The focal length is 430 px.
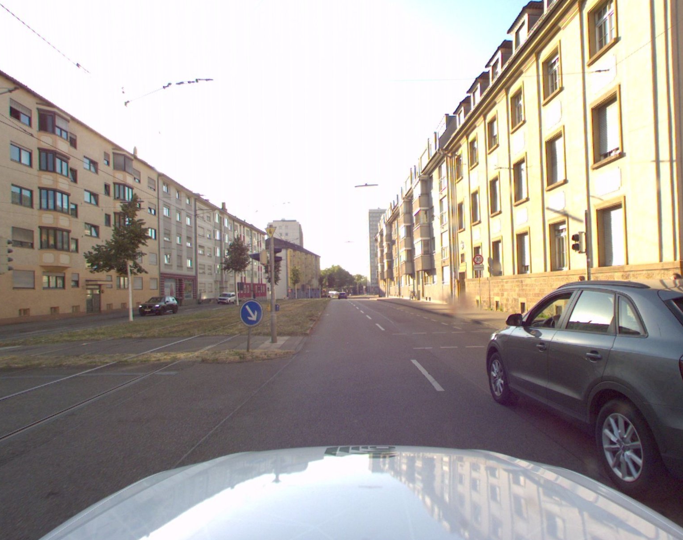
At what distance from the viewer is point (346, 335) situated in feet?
49.2

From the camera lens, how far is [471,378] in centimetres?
721

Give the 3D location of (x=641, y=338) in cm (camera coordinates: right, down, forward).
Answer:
(220, 50, 308)

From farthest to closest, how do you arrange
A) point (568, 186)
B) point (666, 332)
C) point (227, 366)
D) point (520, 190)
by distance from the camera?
point (520, 190)
point (568, 186)
point (227, 366)
point (666, 332)

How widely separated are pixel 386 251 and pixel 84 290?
1695 inches

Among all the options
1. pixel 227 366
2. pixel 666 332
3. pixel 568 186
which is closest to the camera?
pixel 666 332

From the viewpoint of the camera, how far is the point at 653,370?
2.79 metres

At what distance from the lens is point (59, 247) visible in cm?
3231

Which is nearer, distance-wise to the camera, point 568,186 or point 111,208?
point 568,186

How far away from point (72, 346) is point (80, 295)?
25.3m

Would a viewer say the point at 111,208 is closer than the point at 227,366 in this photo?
No

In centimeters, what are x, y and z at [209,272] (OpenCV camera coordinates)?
(-2058, 38, 6820)

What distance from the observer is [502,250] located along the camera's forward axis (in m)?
22.6

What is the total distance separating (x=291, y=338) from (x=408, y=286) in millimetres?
39805

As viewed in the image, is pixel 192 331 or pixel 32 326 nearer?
pixel 192 331

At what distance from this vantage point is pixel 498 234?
23.0 m

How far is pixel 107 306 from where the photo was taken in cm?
3953

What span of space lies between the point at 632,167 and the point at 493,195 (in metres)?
11.6

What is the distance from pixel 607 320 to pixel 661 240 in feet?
32.9

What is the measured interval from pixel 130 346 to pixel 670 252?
15351 millimetres

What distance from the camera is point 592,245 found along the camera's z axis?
14.6m

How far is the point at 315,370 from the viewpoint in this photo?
27.2 ft

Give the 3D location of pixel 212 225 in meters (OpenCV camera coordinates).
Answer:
(-20.63, -6.93, 70.36)
